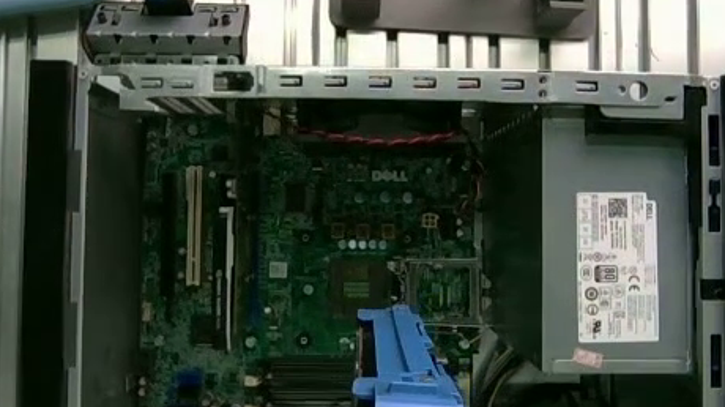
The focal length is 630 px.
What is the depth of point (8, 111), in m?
0.472
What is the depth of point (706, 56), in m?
0.488
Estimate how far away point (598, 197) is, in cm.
32.4
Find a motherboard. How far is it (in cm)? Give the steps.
Position in the image: (282, 229)
Edge pixels: (144, 286), (482, 295)
Size in the image = √((482 − 144)² + (295 − 286)²) = 338 px
Actual size ≈ 24.3 cm
Distance = focal length × actual size / size in the image = 630 × 24.3 / 338 = 45.3 cm
